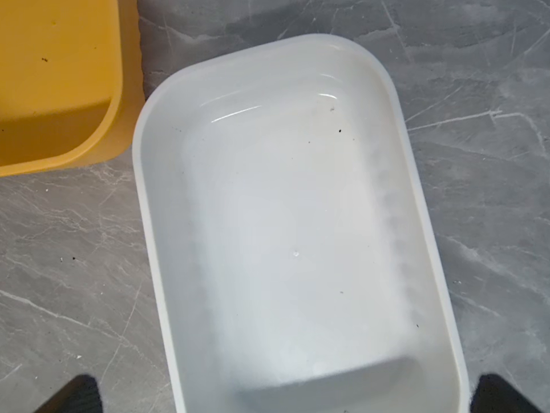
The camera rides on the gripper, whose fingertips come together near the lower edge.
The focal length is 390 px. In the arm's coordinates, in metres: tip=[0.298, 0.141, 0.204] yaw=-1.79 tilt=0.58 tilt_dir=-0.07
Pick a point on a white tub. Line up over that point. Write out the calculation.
White tub: at (283, 229)
Where the gripper would land: (305, 275)
Error right in the picture ≈ -0.017 m
Error up in the picture ≈ 0.031 m
Picture right, in the arm's axes = (cos(yaw), sin(yaw)) = (cos(-1.79), sin(-1.79)) = (-0.217, -0.976)
Picture up, in the arm's axes = (-sin(yaw), cos(yaw)) = (0.976, -0.217)
Move = error right · picture right + error up · picture up = -0.017 · (-0.217, -0.976) + 0.031 · (0.976, -0.217) = (0.034, 0.010) m
Goal = tip + move = (0.298, 0.141) + (0.034, 0.010) = (0.332, 0.151) m
Distance to move = √(0.034² + 0.010²) = 0.035 m
Lined up to begin with (within 0.02 m)? 0.035 ≥ 0.02, so no
